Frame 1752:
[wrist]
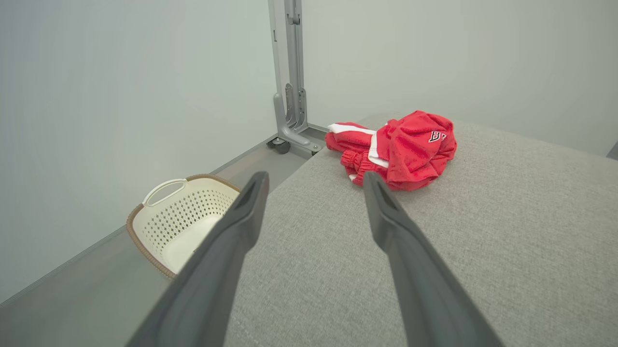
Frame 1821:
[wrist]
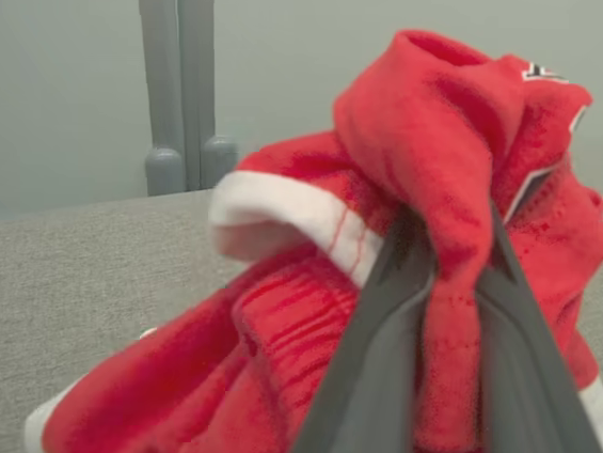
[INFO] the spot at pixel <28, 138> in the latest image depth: 60.6 cm
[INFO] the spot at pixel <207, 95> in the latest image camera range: 65.4 cm
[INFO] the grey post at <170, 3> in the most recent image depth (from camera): 57.3 cm
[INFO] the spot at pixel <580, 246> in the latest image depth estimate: 9.7 cm
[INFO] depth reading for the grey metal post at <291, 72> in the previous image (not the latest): 94.9 cm
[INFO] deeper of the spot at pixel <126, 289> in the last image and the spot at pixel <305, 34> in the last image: the spot at pixel <305, 34> in the last image
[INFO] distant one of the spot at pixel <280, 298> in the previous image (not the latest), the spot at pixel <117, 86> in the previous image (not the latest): the spot at pixel <117, 86> in the previous image (not the latest)
